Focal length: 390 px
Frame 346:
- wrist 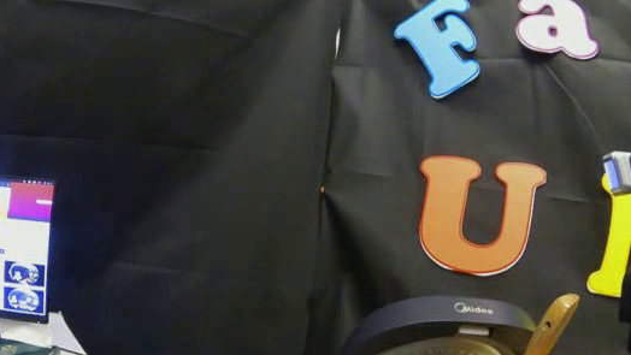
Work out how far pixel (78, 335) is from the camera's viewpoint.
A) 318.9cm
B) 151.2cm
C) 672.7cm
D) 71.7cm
D
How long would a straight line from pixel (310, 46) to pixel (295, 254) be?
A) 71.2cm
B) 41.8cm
A
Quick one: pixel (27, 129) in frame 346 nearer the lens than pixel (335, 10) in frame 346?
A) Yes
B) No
A
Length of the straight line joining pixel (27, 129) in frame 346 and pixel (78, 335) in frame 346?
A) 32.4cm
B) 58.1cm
B
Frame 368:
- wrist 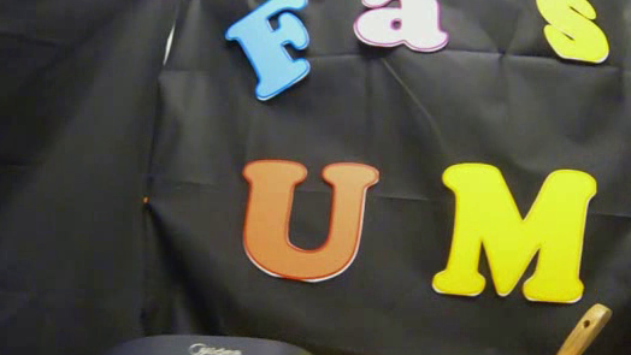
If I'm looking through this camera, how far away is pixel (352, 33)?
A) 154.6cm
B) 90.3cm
B
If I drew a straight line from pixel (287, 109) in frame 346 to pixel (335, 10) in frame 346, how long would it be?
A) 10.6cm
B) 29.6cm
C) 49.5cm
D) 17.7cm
C
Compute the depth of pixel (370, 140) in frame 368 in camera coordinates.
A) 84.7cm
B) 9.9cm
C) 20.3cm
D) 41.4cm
A
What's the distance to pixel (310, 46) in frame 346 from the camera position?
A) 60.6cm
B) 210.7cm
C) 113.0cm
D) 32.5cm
C
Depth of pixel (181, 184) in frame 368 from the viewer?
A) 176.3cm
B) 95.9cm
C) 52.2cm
B
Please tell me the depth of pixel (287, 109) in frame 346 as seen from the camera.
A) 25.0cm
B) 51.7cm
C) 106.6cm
C
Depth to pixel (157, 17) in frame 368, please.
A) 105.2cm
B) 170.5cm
A
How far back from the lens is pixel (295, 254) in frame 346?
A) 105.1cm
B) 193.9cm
A
